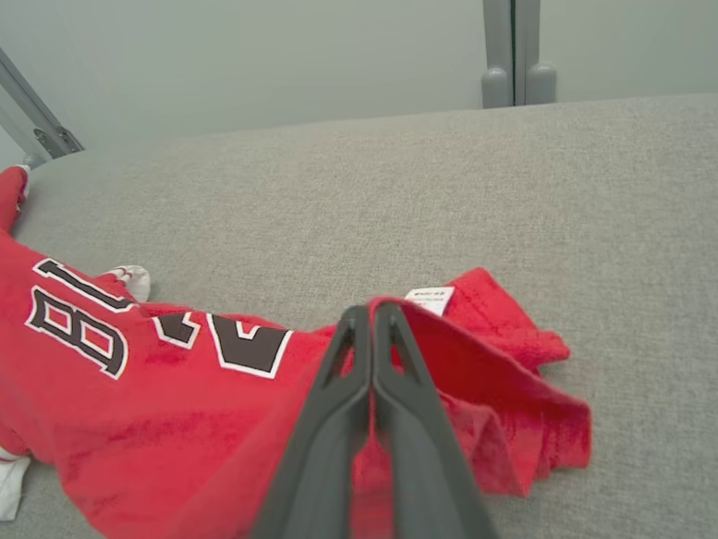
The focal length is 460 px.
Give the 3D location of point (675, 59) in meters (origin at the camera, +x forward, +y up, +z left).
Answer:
(0.611, 0.282, -0.427)

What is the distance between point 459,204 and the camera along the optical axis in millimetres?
309

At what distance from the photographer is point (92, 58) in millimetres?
887

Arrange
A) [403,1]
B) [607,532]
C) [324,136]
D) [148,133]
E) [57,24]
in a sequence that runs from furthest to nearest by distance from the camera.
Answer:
[148,133], [57,24], [403,1], [324,136], [607,532]

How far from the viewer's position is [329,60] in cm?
75.8

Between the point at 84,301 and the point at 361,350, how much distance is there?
218 mm

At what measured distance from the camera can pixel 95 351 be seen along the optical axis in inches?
9.19

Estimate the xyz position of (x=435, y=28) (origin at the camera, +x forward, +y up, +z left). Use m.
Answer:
(0.675, 0.354, -0.114)

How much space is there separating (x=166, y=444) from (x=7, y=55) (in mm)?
1116

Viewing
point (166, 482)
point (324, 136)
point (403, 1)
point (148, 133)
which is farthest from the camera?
point (148, 133)

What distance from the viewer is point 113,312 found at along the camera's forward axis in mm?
247

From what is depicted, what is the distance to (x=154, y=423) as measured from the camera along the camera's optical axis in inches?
7.96

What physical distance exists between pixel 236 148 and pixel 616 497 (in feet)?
1.39

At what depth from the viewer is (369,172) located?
0.36 metres

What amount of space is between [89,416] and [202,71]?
2.566 feet

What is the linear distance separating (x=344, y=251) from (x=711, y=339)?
20.3 cm

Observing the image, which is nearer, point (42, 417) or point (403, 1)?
point (42, 417)

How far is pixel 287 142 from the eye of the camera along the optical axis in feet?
1.46

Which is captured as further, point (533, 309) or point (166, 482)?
point (533, 309)

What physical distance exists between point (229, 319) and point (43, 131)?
1.06m

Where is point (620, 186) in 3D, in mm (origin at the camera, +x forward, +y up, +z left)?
(286, 52, -164)

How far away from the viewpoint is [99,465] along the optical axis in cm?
20.2

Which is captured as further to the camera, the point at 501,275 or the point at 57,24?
the point at 57,24
